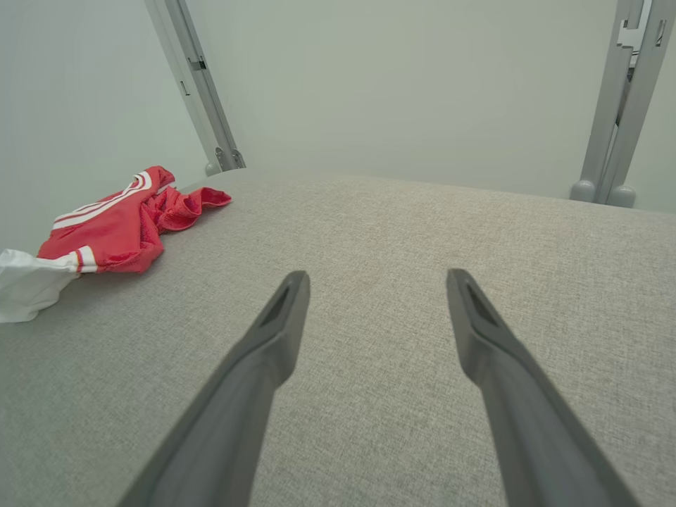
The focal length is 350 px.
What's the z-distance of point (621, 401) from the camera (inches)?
6.8 in
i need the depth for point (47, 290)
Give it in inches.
13.6 in
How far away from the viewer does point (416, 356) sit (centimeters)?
22.2 cm
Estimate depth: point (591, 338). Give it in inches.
8.1 in
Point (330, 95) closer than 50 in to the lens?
Yep
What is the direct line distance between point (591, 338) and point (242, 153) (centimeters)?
110.5 cm
